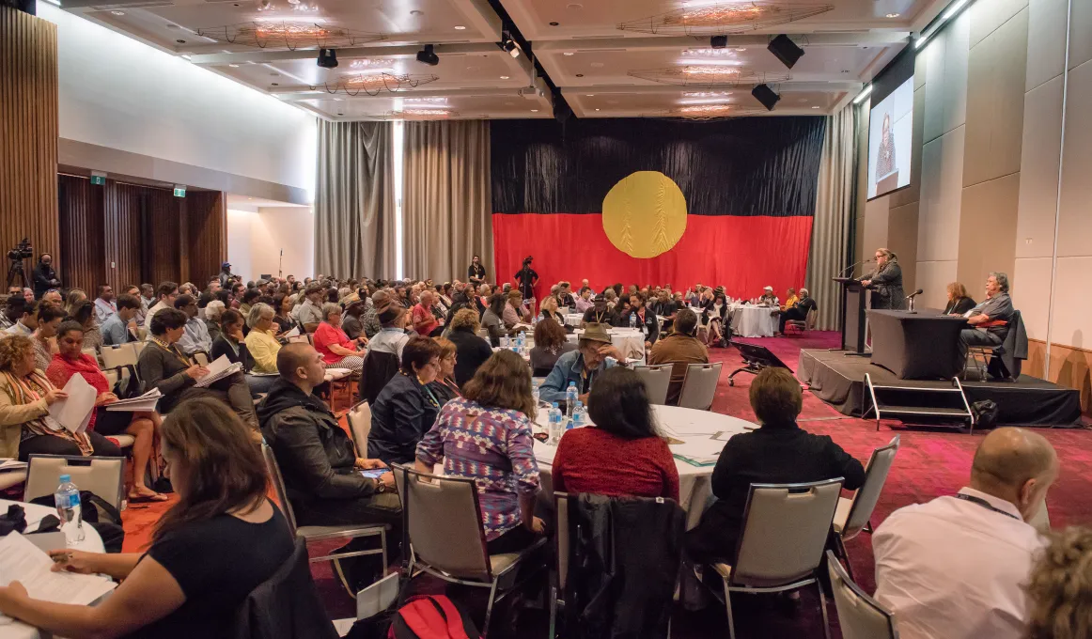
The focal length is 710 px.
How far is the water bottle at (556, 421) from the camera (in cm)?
346.7
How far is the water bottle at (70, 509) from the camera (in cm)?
231.4
